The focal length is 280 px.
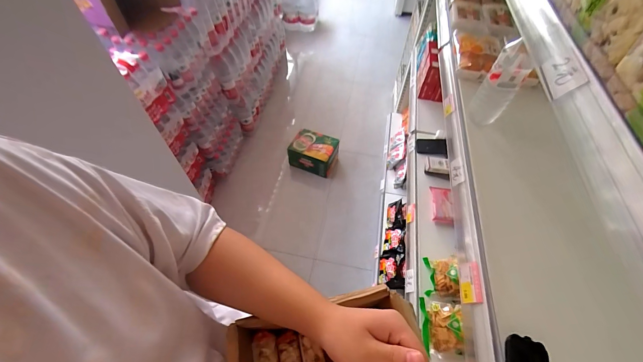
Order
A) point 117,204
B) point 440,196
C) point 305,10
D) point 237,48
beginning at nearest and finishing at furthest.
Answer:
point 117,204 < point 440,196 < point 237,48 < point 305,10

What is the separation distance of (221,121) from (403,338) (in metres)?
1.567

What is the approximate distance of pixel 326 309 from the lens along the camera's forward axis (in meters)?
0.328

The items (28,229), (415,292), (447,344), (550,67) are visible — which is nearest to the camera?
(28,229)

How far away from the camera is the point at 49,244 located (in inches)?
8.13

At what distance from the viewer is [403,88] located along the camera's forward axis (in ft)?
6.051

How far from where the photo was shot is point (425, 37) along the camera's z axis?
1.415 metres

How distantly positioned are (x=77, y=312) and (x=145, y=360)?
0.082 meters

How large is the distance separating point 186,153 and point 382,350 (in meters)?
1.351

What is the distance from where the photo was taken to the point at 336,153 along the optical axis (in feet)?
5.791

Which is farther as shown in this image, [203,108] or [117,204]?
[203,108]

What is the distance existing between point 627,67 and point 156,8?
1.434 metres

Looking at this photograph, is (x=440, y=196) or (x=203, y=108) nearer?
(x=440, y=196)

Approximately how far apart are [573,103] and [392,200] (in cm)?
126.2

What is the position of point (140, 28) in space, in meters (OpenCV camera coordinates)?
(-0.709, -0.598, 1.106)

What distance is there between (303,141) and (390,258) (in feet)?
2.860

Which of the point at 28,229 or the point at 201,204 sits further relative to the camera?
the point at 201,204

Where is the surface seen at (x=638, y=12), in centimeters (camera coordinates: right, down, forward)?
(28.4, -15.1, 25.3)

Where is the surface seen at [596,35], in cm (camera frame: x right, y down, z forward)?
(29.3, -15.5, 30.1)

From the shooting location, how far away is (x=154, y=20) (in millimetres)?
1109

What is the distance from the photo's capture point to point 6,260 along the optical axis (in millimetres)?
183

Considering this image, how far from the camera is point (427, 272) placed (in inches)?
34.11

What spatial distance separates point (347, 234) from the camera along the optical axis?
1611 millimetres
